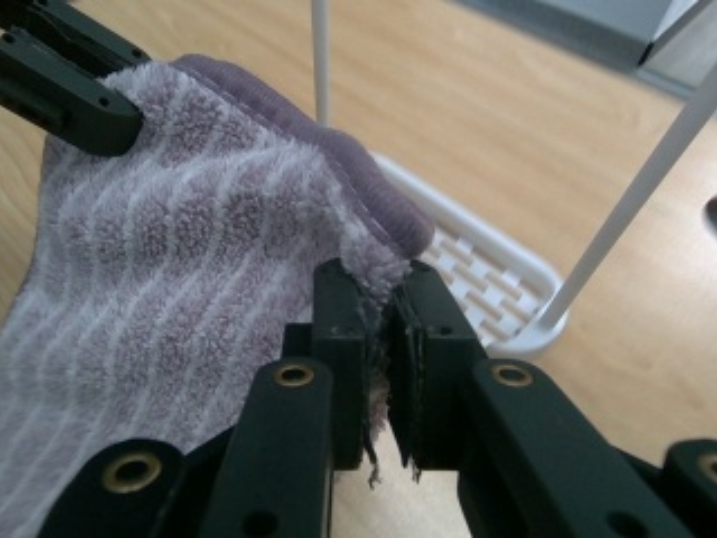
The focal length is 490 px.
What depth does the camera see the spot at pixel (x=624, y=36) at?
about 146.0 centimeters
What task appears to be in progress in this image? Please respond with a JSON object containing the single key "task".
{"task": "handling a towel with two grippers near a white rack"}
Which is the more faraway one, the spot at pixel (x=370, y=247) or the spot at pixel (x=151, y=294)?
the spot at pixel (x=151, y=294)
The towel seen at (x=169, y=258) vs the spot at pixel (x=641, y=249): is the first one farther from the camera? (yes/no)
no
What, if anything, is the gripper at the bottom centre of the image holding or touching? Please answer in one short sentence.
The gripper is holding the edge of a greyish-purple striped towel.
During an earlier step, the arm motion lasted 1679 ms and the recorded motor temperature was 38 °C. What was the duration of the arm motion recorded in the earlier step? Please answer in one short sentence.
The arm motion lasted 1679 ms.
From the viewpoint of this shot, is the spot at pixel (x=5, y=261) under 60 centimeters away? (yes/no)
yes
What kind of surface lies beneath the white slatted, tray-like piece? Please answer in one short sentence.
The white slatted piece is above a light wood-coloured surface.
